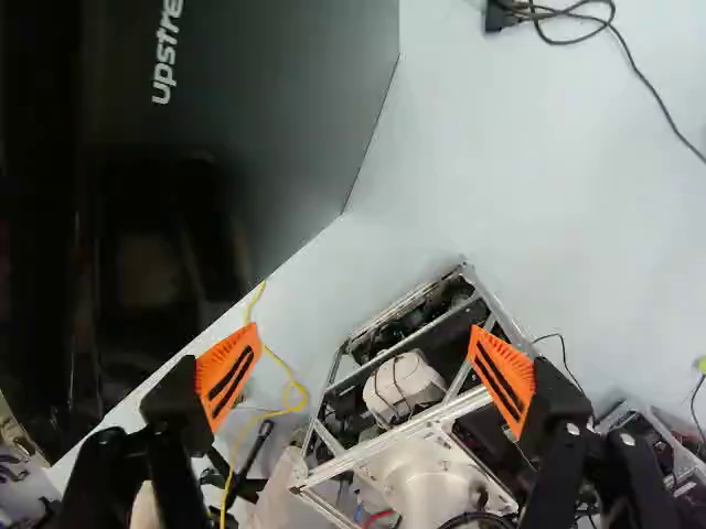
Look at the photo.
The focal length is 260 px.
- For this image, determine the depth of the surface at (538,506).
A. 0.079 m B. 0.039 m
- A
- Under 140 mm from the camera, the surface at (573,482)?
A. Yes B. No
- A
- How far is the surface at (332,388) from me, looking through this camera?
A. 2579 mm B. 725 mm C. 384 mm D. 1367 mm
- B
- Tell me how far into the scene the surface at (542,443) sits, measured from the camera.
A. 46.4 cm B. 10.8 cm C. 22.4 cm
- B
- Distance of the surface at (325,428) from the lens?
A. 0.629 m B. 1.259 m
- A
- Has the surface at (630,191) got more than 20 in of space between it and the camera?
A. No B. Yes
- B
